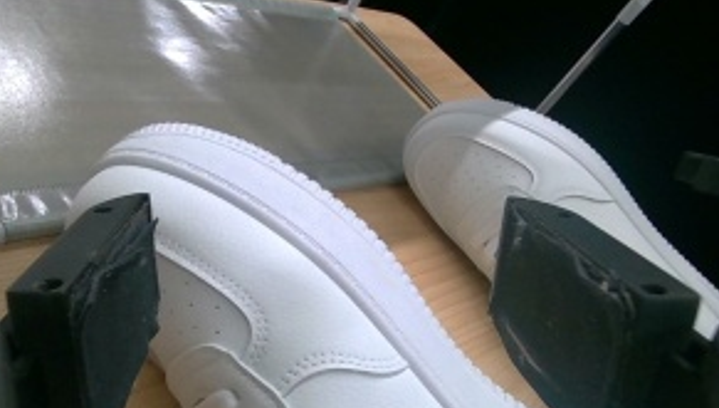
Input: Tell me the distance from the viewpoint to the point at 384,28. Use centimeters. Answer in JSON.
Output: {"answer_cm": 68.7}
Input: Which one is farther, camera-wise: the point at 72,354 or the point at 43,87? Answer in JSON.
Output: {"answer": "point at 43,87"}
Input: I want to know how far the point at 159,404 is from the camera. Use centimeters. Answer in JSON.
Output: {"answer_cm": 21.3}
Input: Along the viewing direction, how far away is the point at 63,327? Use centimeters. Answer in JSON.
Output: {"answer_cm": 6.6}
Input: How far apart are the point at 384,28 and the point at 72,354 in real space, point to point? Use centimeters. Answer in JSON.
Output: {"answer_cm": 66.7}
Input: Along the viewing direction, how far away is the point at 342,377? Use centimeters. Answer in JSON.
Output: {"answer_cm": 17.1}
